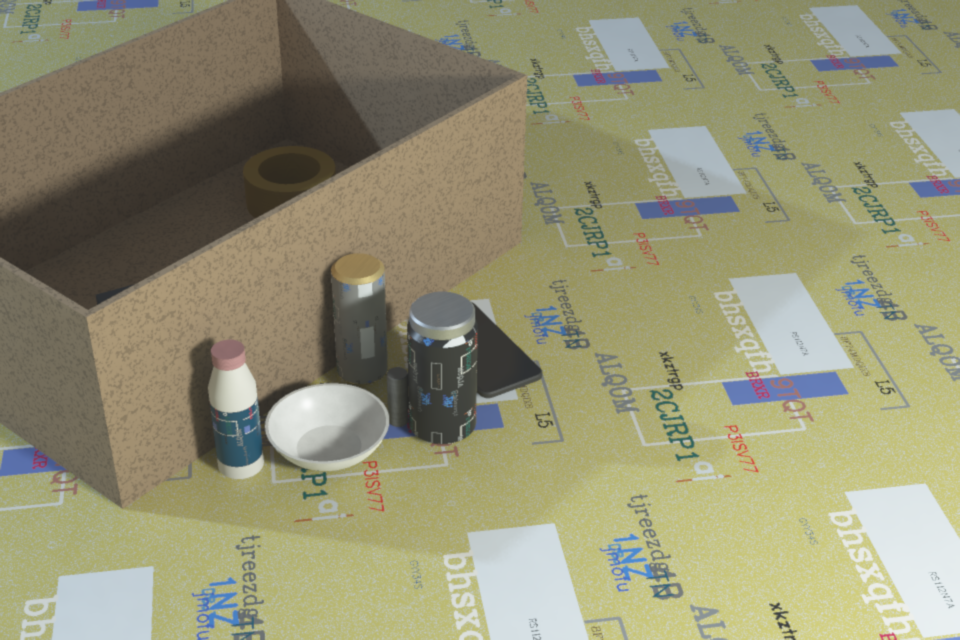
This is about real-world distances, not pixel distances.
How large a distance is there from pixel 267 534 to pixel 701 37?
120.5 cm

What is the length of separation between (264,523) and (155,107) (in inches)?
24.07

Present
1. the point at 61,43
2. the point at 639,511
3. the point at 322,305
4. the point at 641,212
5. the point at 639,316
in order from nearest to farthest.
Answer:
the point at 639,511 → the point at 322,305 → the point at 639,316 → the point at 641,212 → the point at 61,43

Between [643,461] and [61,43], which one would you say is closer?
[643,461]

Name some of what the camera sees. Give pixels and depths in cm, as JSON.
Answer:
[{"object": "bottle", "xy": [234, 412], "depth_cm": 128.4}, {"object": "can", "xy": [360, 318], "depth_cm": 139.5}]

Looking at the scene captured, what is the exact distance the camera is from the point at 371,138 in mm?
1755

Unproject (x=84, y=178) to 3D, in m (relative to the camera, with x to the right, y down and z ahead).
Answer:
(-0.459, -0.164, 1.621)

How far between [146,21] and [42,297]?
1073 mm

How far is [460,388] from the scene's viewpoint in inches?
52.49

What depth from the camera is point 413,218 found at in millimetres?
1481

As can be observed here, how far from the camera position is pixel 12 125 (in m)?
1.514

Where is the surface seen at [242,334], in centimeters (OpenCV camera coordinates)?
(-22.7, 1.4, 133.5)

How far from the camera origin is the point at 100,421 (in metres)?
1.242

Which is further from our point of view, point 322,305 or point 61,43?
point 61,43

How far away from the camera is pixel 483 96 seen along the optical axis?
1.502 meters

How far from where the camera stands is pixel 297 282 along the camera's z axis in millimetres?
1370

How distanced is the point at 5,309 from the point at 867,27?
1.460 metres

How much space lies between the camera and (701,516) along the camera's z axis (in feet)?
4.263
